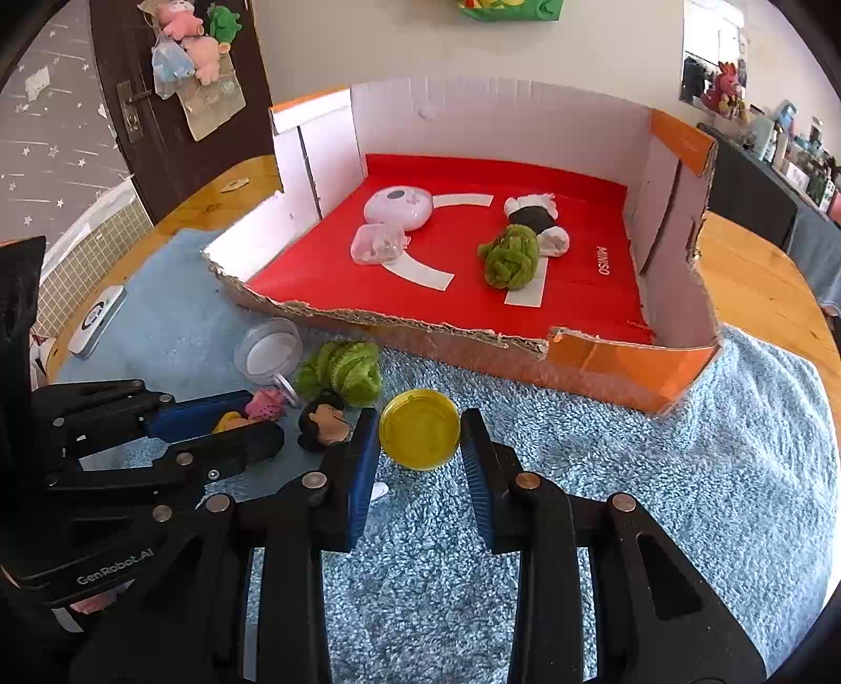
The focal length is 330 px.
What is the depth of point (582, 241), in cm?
21.2
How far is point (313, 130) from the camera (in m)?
0.225
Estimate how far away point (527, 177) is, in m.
0.255
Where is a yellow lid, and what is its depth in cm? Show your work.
Location: (419, 423)
Opposite edges: (419, 389), (419, 470)
Span in pixels = 470 − 389 = 81 px
Real span ≈ 3.1 cm
Depth = focal length × real span ÷ span in pixels = 330 × 3.1 ÷ 81 = 12.6 cm
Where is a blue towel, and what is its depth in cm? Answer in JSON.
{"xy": [173, 331], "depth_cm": 20.1}
